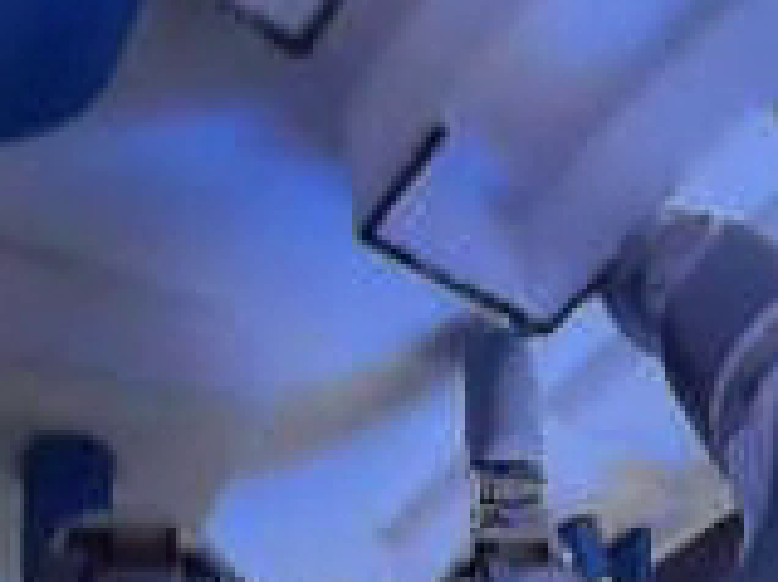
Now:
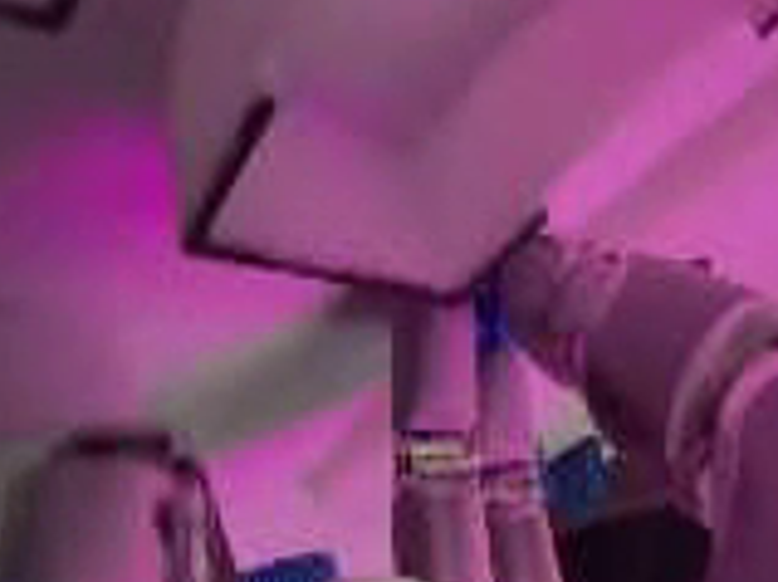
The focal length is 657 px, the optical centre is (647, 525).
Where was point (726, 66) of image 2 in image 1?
[762, 157]
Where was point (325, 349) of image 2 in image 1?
[430, 390]
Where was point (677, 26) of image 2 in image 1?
[721, 115]
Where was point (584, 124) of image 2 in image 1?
[654, 189]
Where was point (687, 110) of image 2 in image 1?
[733, 200]
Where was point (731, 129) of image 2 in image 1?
[769, 218]
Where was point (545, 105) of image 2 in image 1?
[625, 175]
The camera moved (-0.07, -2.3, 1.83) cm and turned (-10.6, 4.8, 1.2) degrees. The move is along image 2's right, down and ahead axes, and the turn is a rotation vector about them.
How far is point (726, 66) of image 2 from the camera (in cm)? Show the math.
Same point in image 1: (762, 157)
Lens distortion: too large to triangulate
Depth: about 9.7 cm
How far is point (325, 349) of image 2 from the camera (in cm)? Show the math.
Same point in image 1: (430, 390)
Lens distortion: too large to triangulate
Depth: about 11.7 cm
